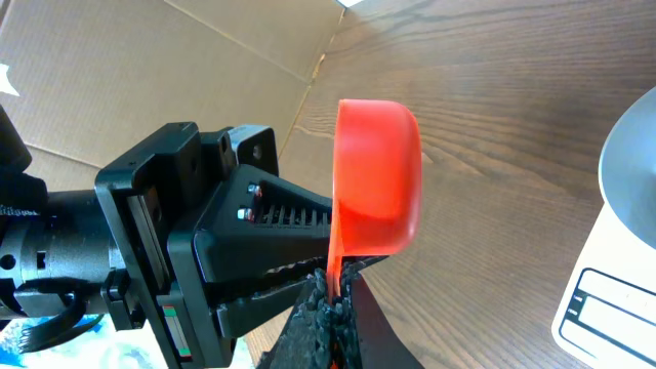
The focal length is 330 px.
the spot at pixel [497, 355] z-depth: 28.2 centimetres
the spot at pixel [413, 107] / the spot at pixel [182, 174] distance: 42.5 centimetres
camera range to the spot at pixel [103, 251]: 12.0 centimetres
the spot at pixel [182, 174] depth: 12.4 centimetres
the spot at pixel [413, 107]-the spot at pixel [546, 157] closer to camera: the spot at pixel [546, 157]
